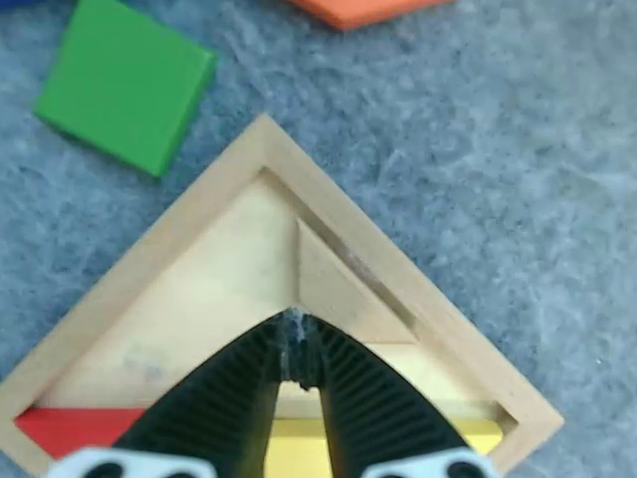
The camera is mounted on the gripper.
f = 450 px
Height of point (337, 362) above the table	2.7cm
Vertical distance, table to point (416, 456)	5.5cm
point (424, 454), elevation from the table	5.4cm
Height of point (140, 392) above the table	0.0cm
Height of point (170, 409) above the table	4.5cm
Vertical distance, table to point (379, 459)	5.4cm
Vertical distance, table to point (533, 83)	0.0cm
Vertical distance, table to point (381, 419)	4.5cm
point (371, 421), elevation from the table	4.6cm
